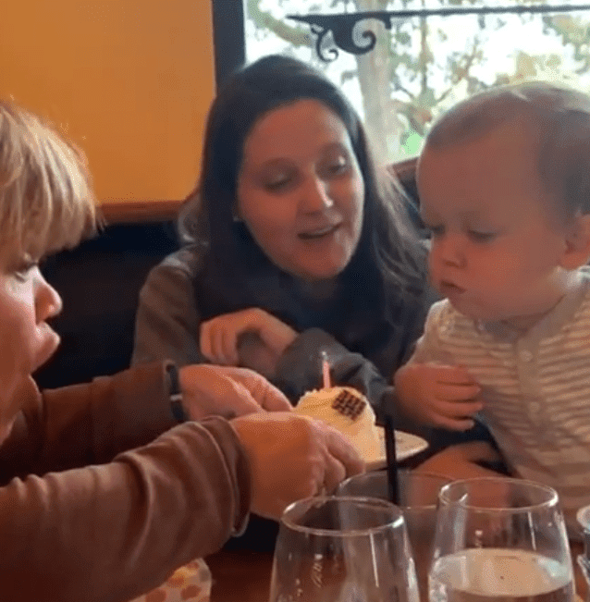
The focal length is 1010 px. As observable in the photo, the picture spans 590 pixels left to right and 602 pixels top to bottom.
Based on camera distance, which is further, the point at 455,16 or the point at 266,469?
the point at 455,16

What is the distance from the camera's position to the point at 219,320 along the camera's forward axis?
1440 millimetres

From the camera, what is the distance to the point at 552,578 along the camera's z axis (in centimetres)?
58

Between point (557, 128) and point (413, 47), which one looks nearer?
point (557, 128)

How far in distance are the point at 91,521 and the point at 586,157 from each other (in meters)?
0.64

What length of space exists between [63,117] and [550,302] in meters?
1.18

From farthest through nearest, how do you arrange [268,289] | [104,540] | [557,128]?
[268,289] > [557,128] > [104,540]

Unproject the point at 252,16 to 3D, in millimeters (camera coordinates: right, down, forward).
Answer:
(-87, -587, 2090)

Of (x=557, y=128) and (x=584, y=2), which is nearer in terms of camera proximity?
(x=557, y=128)

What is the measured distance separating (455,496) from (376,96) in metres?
1.68

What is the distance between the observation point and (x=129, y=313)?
1847mm

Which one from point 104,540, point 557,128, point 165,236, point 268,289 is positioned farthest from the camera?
point 165,236

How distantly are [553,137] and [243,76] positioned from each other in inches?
24.3

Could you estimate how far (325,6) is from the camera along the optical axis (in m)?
2.14

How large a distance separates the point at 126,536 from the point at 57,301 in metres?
0.22

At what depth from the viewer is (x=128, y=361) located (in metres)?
1.84

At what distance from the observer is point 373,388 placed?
128 cm

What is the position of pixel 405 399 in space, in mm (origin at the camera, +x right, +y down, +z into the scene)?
(124, 110, 1141)

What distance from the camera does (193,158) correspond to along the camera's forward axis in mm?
2033

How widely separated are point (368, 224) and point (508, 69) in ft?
2.61

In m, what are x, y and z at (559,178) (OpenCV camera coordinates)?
(0.27, -0.13, 1.05)

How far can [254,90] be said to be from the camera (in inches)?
59.4

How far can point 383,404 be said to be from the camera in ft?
3.55
